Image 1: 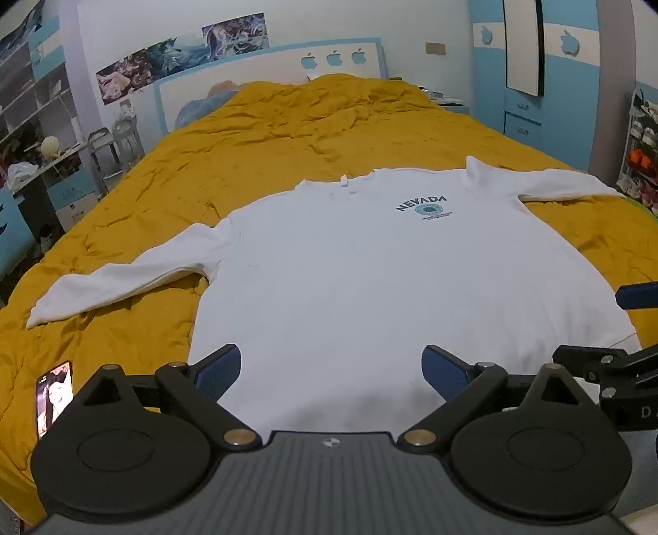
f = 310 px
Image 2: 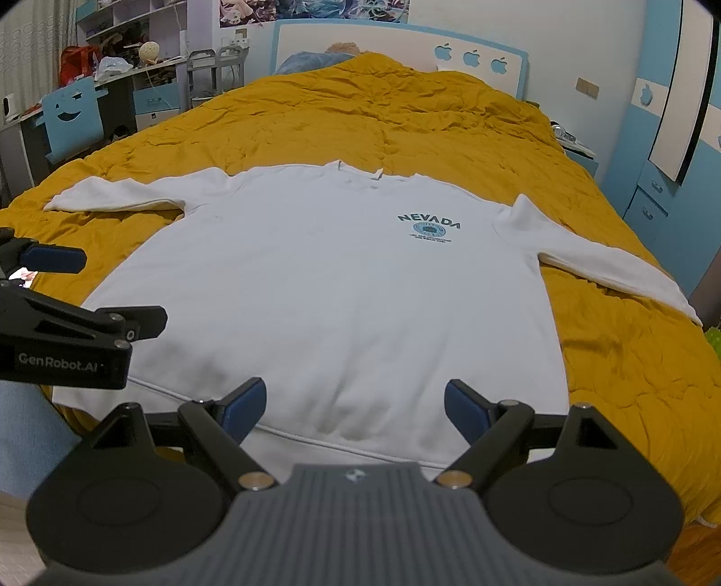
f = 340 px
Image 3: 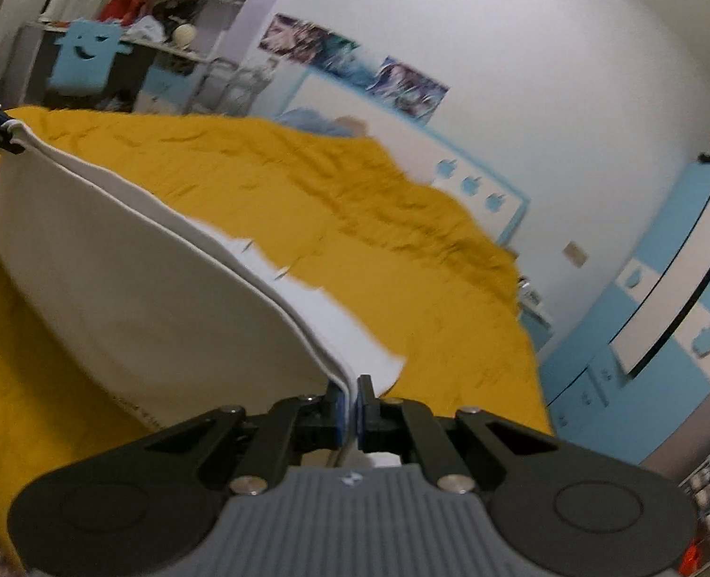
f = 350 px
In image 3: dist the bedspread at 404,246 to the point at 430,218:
413 millimeters
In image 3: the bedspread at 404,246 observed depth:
1162 millimeters
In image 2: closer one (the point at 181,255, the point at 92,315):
the point at 92,315
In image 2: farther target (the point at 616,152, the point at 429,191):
the point at 616,152
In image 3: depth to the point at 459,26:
1616 millimeters
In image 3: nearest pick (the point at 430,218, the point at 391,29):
the point at 430,218
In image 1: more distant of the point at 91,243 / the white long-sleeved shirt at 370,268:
the point at 91,243
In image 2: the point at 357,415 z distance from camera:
233 millimeters
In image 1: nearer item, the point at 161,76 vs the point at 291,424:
the point at 291,424
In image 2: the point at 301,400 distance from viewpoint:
231 millimeters
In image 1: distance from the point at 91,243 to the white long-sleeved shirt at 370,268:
682 millimeters
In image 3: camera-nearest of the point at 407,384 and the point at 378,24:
the point at 407,384
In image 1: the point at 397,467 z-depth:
51 millimeters
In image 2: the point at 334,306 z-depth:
311 millimeters
